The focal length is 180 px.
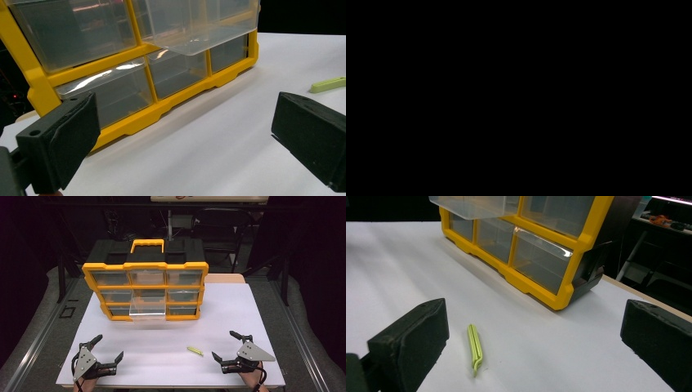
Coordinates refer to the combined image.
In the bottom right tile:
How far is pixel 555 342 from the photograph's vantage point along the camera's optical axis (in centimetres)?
24.6

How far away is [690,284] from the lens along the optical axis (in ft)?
4.100

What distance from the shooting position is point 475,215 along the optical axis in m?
0.246

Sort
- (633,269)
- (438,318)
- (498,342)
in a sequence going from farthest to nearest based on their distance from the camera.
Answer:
(633,269) → (498,342) → (438,318)

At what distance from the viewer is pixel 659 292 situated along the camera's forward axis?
1.032m

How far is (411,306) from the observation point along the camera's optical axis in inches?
9.86

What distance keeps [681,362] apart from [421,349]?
95 mm

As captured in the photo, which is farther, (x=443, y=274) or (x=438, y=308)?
(x=443, y=274)

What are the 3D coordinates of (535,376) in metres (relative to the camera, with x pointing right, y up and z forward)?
(0.019, -0.092, 0.199)

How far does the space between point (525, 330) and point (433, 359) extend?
0.609ft

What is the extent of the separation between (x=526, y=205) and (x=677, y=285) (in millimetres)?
1408

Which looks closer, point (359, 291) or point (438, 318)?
point (438, 318)

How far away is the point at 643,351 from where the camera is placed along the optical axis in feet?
0.255

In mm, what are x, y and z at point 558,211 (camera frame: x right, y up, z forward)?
(56, 115, 249)

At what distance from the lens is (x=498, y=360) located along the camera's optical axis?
206 millimetres

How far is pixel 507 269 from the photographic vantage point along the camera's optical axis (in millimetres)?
345

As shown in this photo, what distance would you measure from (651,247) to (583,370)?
165.8 centimetres
